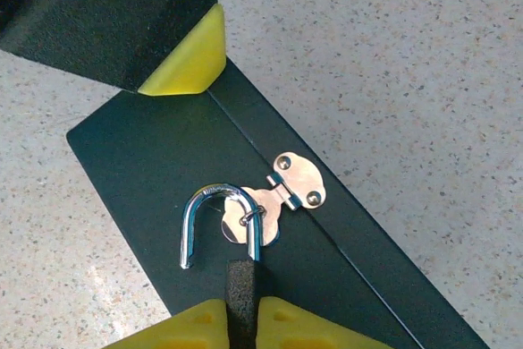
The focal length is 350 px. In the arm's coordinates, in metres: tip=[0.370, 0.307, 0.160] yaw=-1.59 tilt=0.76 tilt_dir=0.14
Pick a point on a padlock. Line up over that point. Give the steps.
Padlock: pixel (243, 277)
Going straight down, the gripper lands at: (243, 317)
Gap right in the picture ~ 0.001 m
Gap up in the picture ~ 0.010 m
Picture right, in the arm's axes = (cos(yaw), sin(yaw)) = (cos(-1.59), sin(-1.59)) = (-0.019, -1.000)
Picture up, in the arm's axes = (-sin(yaw), cos(yaw)) = (1.000, -0.019)
Move = gap right * picture right + gap up * picture up = 0.001 * (-0.019, -1.000) + 0.010 * (1.000, -0.019) = (0.010, -0.001) m
Target = tip + move = (0.370, 0.307) + (0.010, -0.001) = (0.380, 0.306) m
Distance to move = sqrt(0.010**2 + (-0.001)**2) = 0.010 m
Lined up before moving (within 0.02 m)? 0.010 < 0.02, so yes
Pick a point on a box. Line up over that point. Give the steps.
Box: pixel (156, 148)
Going straight down, the gripper lands at: (243, 317)
Gap right in the picture ~ -0.036 m
Gap up in the picture ~ 0.060 m
Picture right, in the arm's axes = (cos(yaw), sin(yaw)) = (cos(-1.59), sin(-1.59)) = (-0.019, -1.000)
Picture up, in the arm's axes = (-sin(yaw), cos(yaw)) = (1.000, -0.019)
Move = gap right * picture right + gap up * picture up = -0.036 * (-0.019, -1.000) + 0.060 * (1.000, -0.019) = (0.061, 0.035) m
Target = tip + move = (0.370, 0.307) + (0.061, 0.035) = (0.431, 0.342) m
Distance to move = sqrt(0.061**2 + 0.035**2) = 0.070 m
Lined up before moving (within 0.02 m)? 0.070 >= 0.02, so no
